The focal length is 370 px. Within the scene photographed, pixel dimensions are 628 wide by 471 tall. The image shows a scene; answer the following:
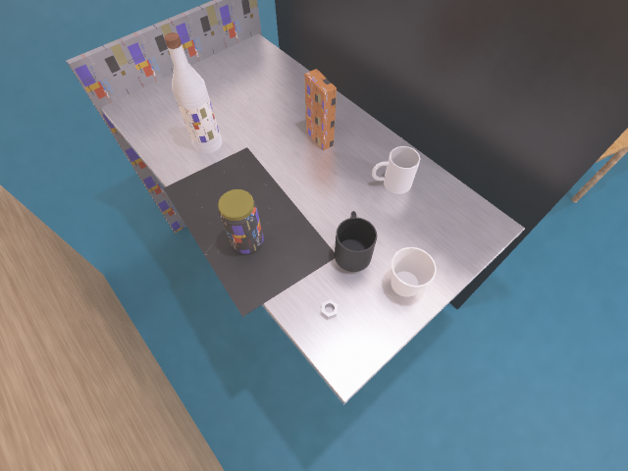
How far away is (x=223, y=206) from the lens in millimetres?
729

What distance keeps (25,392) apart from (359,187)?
74.6 centimetres

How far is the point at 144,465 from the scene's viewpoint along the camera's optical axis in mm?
696

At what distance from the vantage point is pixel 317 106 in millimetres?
909

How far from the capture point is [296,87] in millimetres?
1142

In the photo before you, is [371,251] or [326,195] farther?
[326,195]

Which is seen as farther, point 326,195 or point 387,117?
point 387,117

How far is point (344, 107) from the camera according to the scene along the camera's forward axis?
109.5 centimetres

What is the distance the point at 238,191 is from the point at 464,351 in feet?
3.671

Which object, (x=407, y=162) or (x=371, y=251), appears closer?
(x=371, y=251)

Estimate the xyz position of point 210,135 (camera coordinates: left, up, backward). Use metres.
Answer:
(0.267, 0.257, -0.960)

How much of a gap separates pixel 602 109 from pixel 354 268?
0.555 metres

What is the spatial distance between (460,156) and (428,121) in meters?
0.134

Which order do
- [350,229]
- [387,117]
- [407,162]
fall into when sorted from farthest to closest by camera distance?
[387,117]
[407,162]
[350,229]

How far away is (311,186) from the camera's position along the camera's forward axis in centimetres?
94.2

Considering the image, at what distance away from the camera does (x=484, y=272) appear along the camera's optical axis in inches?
48.57

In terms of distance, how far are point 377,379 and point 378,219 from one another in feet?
2.444

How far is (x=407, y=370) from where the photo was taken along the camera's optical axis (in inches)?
54.43

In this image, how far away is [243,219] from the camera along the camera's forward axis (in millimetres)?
732

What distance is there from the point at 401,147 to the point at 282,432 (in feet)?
3.348

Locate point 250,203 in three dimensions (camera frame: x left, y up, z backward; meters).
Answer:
(0.125, 0.063, -0.732)

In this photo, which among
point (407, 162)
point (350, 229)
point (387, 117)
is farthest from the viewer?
point (387, 117)

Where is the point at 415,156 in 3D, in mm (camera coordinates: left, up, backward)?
(-241, 188, -884)
